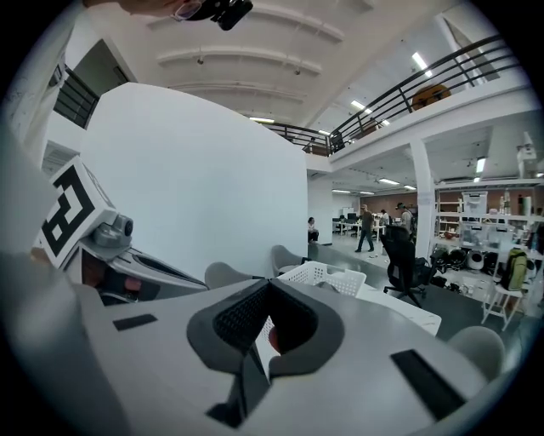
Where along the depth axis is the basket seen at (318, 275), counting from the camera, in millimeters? 540 mm
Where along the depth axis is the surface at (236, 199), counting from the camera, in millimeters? 1294 mm
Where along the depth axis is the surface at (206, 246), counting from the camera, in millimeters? 1152 mm
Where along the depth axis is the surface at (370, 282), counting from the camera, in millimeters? 1729 mm
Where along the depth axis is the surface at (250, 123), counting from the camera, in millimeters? 1385 mm
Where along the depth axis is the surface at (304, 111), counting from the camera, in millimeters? 4692 mm
